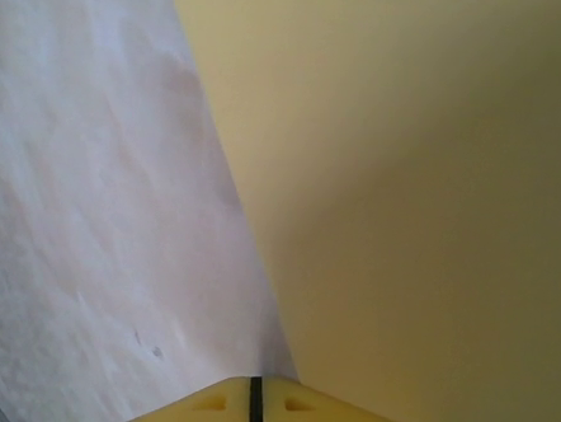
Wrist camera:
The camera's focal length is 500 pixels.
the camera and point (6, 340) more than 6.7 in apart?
yes
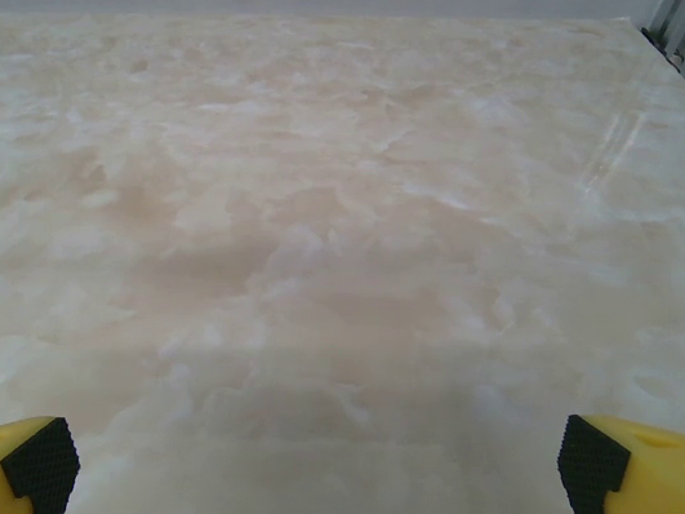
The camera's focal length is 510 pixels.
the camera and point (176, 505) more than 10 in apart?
no
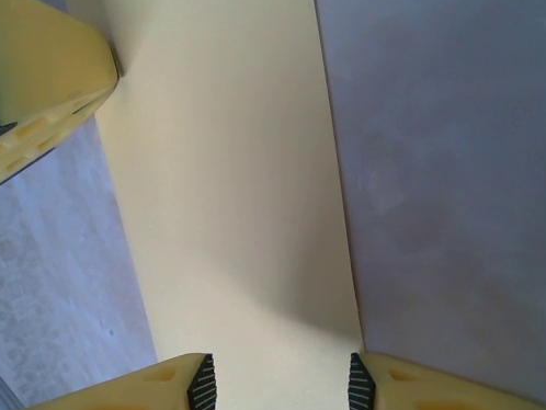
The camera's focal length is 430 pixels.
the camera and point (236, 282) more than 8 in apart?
no
